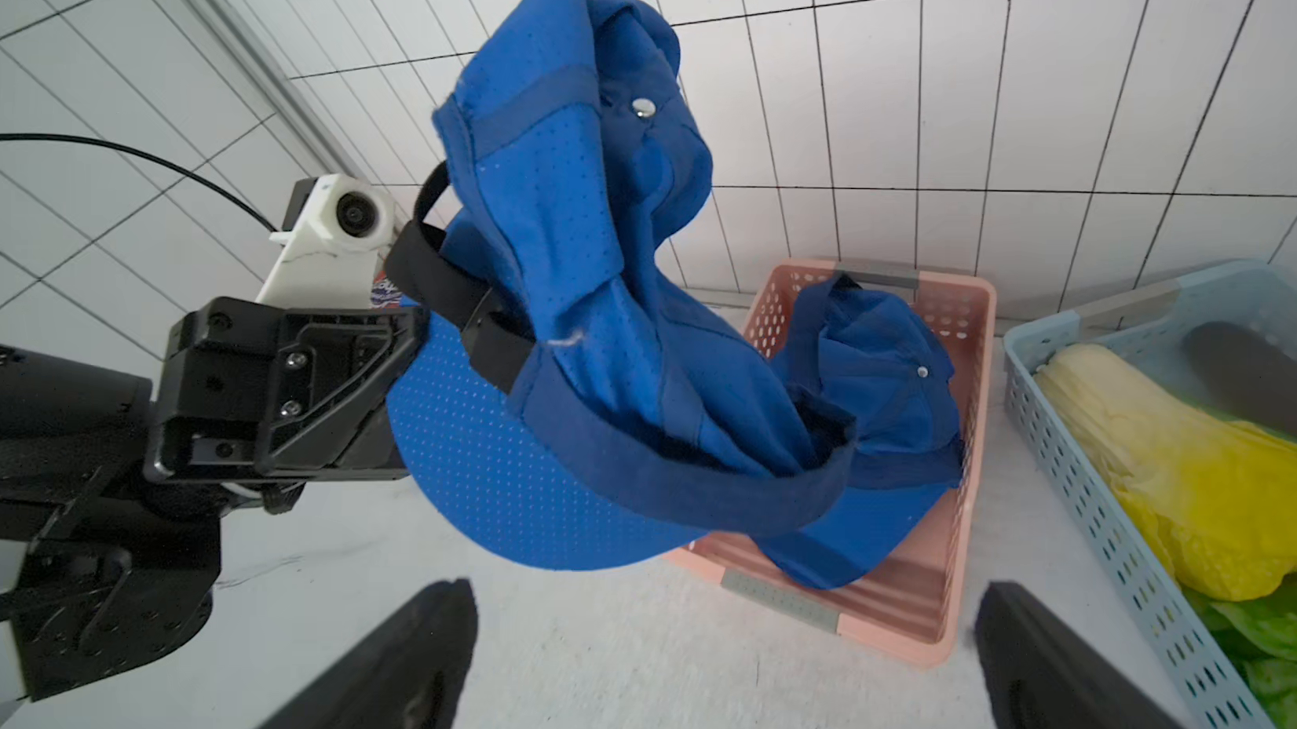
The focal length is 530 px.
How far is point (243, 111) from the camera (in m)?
0.694
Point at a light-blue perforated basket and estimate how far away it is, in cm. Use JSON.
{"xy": [1043, 409], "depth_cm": 39.0}
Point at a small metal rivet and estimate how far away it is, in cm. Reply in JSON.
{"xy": [643, 107], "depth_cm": 16.5}
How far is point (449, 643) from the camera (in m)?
0.087
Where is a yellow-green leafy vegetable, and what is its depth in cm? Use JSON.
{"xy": [1214, 490], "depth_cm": 31.1}
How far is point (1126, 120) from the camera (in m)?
0.382
